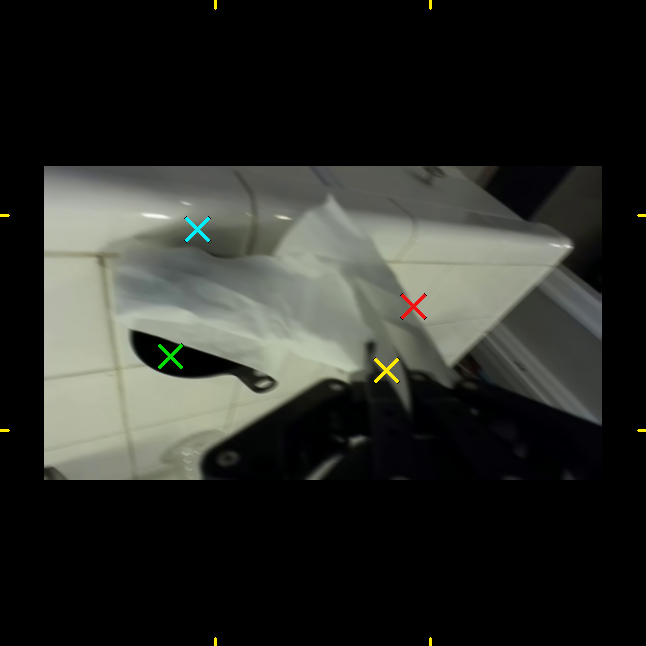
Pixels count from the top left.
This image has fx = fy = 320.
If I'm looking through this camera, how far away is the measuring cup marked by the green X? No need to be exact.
9 in
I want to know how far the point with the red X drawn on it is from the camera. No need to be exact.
16 in
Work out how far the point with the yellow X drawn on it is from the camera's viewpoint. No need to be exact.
5 in
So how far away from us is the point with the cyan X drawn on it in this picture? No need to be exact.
8 in
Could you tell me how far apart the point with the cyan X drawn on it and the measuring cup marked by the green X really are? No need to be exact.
4 in
